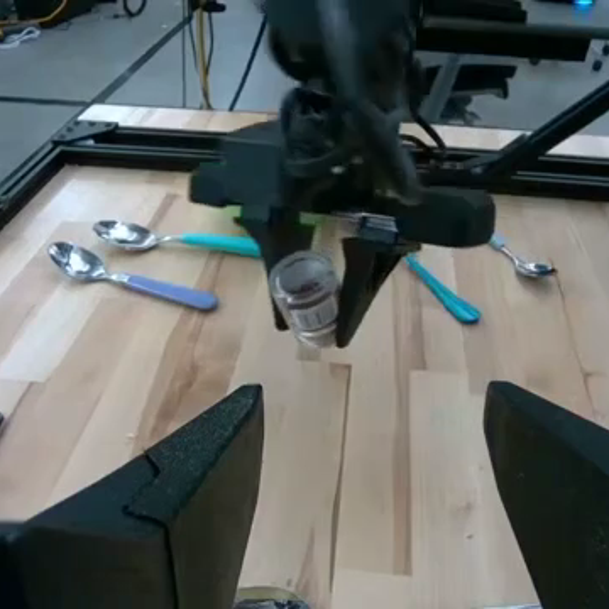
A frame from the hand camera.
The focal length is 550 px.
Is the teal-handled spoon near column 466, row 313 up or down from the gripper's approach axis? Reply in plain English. The gripper should go down.
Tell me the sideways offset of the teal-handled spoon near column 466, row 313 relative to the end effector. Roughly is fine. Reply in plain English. 4 inches to the right, approximately.
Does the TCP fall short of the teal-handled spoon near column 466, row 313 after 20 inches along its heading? No
